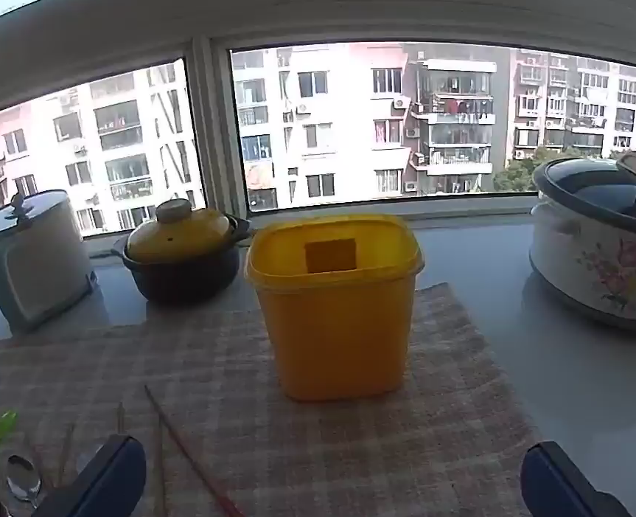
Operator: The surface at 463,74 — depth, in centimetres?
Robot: 69.7 cm
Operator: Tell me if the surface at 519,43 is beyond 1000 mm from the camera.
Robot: no
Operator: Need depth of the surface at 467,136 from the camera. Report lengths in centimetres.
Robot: 74.9 cm
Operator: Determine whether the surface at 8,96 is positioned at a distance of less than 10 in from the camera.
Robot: no
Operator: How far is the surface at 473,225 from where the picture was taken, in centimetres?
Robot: 73.9 cm
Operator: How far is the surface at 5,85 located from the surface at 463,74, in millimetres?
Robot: 755 mm
